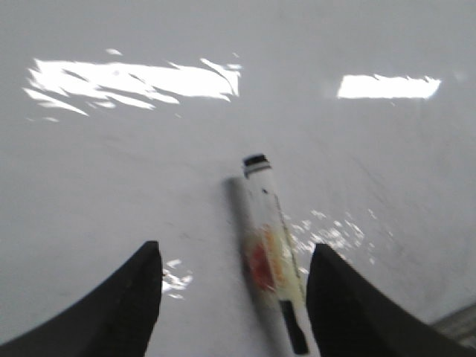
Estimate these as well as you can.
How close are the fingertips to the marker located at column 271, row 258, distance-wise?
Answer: Approx. 8.2 cm
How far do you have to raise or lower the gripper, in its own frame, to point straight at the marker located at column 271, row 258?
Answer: Down: 4.3 cm
